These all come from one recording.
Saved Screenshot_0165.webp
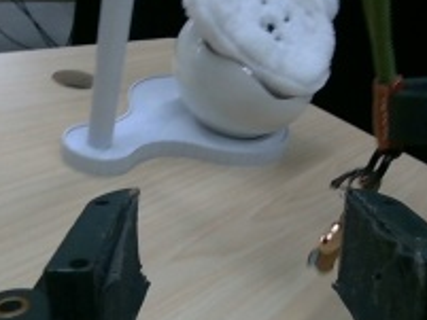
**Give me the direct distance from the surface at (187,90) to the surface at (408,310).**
34.9 cm or so.

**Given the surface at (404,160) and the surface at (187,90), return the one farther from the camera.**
That's the surface at (404,160).

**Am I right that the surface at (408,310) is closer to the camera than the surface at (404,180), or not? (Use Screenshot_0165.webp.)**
Yes.

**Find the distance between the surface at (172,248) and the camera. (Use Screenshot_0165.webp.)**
Close to 30.3 cm.

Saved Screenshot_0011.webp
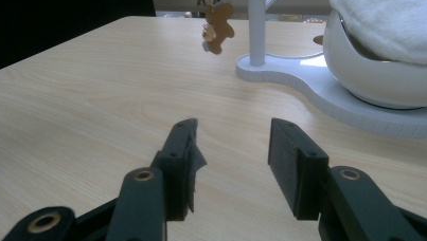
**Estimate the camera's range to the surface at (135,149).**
22.9 cm from the camera.

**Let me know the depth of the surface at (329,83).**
The depth is 24.8 cm.

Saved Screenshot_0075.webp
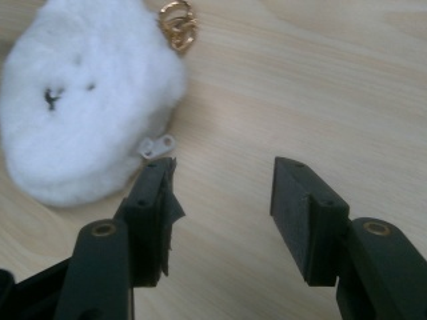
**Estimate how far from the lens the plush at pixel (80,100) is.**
It's roughly 16.4 cm from the lens.

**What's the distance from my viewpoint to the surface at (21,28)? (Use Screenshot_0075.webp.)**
Close to 24.2 cm.

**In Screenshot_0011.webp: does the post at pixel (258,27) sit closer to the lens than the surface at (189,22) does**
Yes.

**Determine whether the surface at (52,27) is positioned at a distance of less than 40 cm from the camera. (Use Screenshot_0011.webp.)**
No.

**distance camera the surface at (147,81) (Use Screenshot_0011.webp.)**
Close to 33.9 cm.

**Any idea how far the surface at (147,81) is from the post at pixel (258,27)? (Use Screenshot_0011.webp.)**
Roughly 17.1 cm in a straight line.

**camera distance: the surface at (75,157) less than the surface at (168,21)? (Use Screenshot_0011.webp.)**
Yes.

